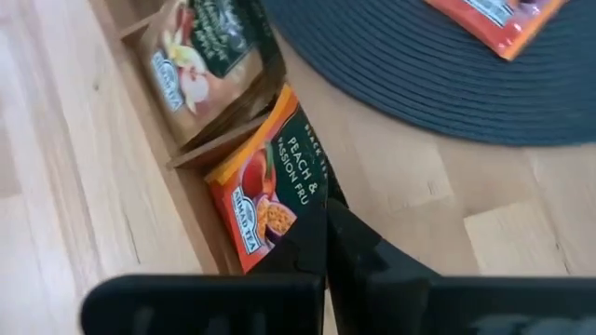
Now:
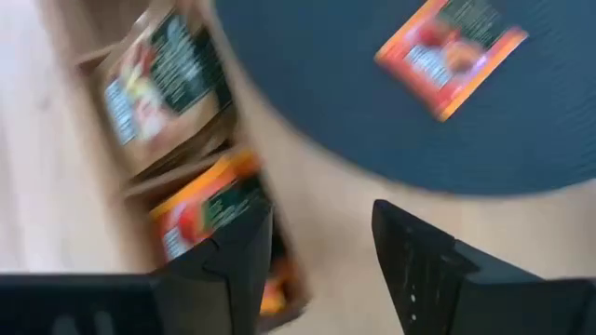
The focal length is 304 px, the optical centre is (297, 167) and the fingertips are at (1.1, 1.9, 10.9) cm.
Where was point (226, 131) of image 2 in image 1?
[273, 88]
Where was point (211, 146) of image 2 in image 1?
[258, 107]
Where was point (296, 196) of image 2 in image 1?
[348, 169]
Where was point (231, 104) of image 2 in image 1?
[277, 59]
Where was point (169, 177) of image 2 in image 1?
[219, 141]
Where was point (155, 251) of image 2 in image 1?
[219, 213]
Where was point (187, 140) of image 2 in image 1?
[234, 101]
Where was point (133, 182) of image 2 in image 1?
[184, 151]
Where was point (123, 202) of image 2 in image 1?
[175, 171]
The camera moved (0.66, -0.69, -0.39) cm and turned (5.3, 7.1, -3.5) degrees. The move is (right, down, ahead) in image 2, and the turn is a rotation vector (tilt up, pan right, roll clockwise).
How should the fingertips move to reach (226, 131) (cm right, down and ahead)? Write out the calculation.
Same point in image 1: (273, 88)
Lens distortion: small
Without the rotation = (273, 88) rotated by (-5.3, -7.1, 3.5) degrees = (239, 114)
Parallax in y = 114 - 131 = -17 px
Pixels from centre = 114 - 167 = -53 px
Depth = (focal length * move down - pixels from centre * move ahead) / parallax = (304 * (-0.69) - (-53) * (-0.39)) / (-17) = (-209.76 - 20.67) / (-17) = -230.43 / (-17) = 13.6 cm
Right of the camera = (x - centre x) * depth / focal length = (226 - 297) * 13.6 / 304 = -3.2 cm
Down from the camera = (y - centre y) * depth / focal length = (131 - 167) * 13.6 / 304 = -1.6 cm
Offset = (right, down, depth) - fingertips = (-3.2, -1.6, 13.6) - (1.1, 1.9, 10.9) = (-4.3, -3.5, 2.7) cm
Between the fingers? no
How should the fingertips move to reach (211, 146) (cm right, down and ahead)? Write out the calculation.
Same point in image 1: (258, 107)
Lens distortion: small
Without the rotation = (258, 107) rotated by (-5.3, -7.1, 3.5) degrees = (223, 131)
Parallax in y = 131 - 146 = -15 px
Pixels from centre = 131 - 167 = -36 px
Depth = (focal length * move down - pixels from centre * move ahead) / parallax = (304 * (-0.69) - (-36) * (-0.39)) / (-15) = (-209.76 - 14.04) / (-15) = -223.8 / (-15) = 14.9 cm
Right of the camera = (x - centre x) * depth / focal length = (211 - 297) * 14.9 / 304 = -4.2 cm
Down from the camera = (y - centre y) * depth / focal length = (146 - 167) * 14.9 / 304 = -1.0 cm
Offset = (right, down, depth) - fingertips = (-4.2, -1.0, 14.9) - (1.1, 1.9, 10.9) = (-5.3, -2.9, 4.0) cm
Between the fingers? no
